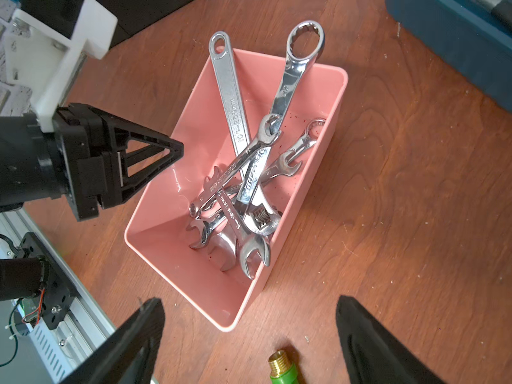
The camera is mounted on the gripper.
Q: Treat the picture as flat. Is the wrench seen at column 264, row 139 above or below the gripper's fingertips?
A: above
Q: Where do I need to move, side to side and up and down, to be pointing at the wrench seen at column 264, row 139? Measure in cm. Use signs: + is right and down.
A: (0.9, -3.4)
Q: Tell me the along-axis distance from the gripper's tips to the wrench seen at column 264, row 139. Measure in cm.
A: 14.8
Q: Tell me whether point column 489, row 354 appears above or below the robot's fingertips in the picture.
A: below
